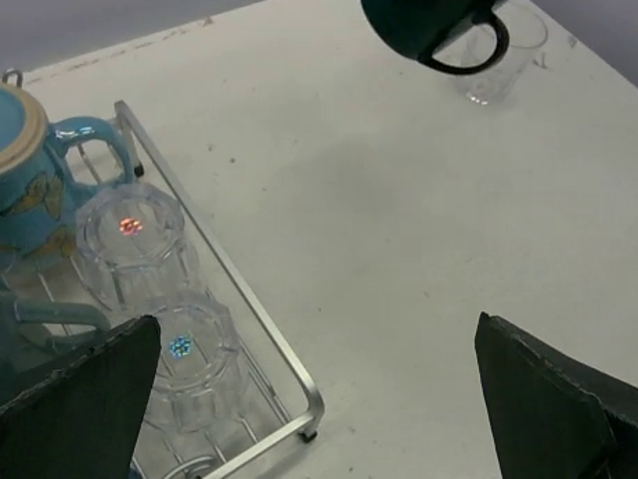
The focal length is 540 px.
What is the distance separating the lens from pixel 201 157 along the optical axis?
0.544 metres

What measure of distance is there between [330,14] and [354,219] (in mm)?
315

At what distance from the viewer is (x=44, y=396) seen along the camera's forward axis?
103mm

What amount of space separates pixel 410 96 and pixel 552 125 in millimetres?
177

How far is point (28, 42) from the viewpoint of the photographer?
0.593m

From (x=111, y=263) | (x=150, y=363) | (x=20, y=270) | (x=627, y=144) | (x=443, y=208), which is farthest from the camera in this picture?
(x=627, y=144)

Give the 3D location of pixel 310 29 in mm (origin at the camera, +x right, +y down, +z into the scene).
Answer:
(-10, -257, 672)

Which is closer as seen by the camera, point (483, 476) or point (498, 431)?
point (498, 431)

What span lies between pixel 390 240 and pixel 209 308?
9.65 inches

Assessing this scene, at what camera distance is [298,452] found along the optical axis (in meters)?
0.403

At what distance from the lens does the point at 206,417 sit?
0.311 m

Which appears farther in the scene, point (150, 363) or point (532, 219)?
point (532, 219)

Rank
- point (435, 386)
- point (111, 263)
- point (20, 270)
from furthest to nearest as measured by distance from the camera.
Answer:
point (435, 386), point (20, 270), point (111, 263)

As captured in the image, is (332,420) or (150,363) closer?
(150,363)

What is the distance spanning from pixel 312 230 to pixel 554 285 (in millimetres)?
242

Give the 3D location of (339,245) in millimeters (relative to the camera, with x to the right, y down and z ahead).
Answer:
(20, 6, 508)

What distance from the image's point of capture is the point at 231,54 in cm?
63.0

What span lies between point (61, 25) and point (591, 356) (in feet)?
2.098

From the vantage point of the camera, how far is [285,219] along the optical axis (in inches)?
20.33

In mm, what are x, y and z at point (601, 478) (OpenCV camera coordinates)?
(37, 31, 67)

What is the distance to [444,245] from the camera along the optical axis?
1.716 feet

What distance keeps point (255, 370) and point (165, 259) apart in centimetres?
14.2

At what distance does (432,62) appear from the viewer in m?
0.415
